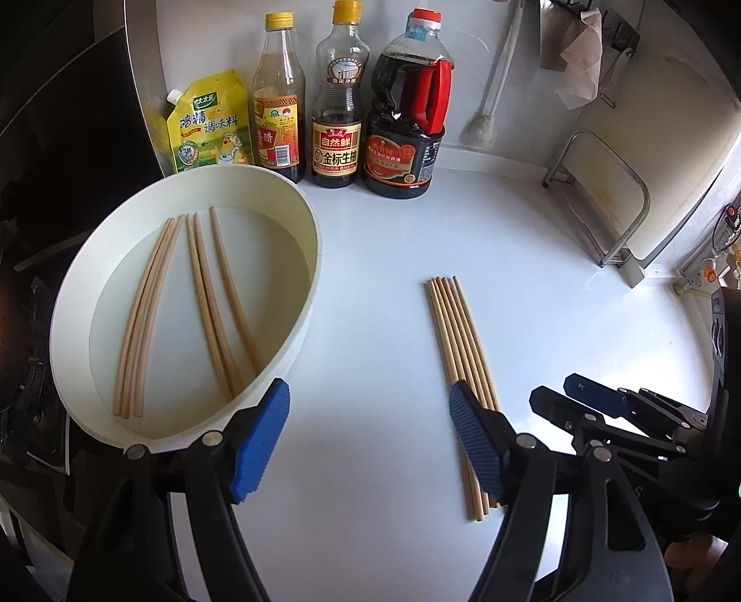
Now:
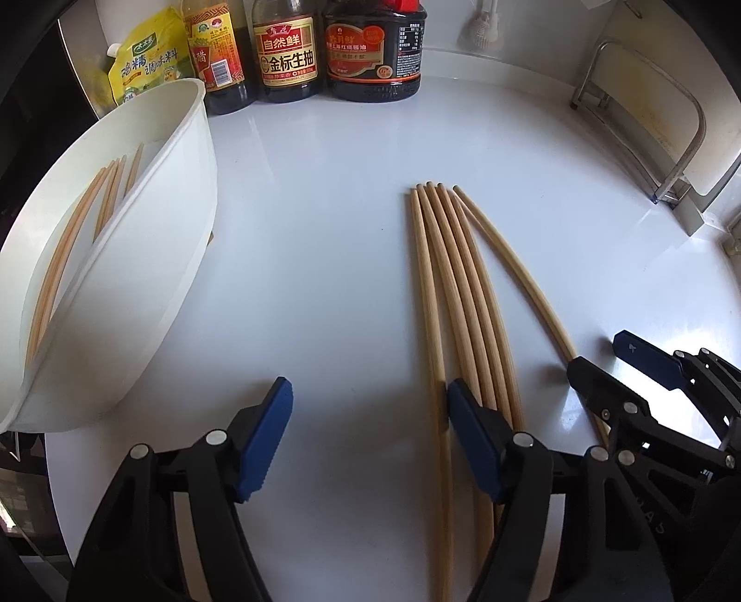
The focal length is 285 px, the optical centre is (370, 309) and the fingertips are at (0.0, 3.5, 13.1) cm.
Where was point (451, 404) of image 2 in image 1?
[453, 406]
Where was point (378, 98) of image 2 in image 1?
[401, 196]
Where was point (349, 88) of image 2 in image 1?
[381, 186]
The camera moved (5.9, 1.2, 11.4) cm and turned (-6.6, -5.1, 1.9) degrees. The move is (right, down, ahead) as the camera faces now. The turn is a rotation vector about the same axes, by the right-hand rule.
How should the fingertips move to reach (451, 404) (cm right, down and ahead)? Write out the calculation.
Same point in image 1: (453, 406)
Lens distortion: too large to triangulate
Depth: about 11.1 cm
Right of the camera: about 3.4 cm
Down from the camera: about 4.0 cm
From the fingertips = (right, down, depth) - fingertips = (3.4, 4.0, 11.1) - (0.0, 3.5, 13.1) = (3.4, 0.5, -2.0) cm
Between the fingers? maybe
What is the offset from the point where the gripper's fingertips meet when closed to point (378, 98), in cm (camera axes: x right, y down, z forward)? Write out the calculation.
Same point in image 1: (401, 196)
Lens distortion: too large to triangulate
Depth: about 22.3 cm
Right of the camera: about 0.8 cm
Down from the camera: about -20.8 cm
From the fingertips = (right, down, depth) - fingertips = (0.8, -20.8, 22.3) - (0.0, 3.5, 13.1) = (0.8, -24.3, 9.2) cm
Between the fingers? no
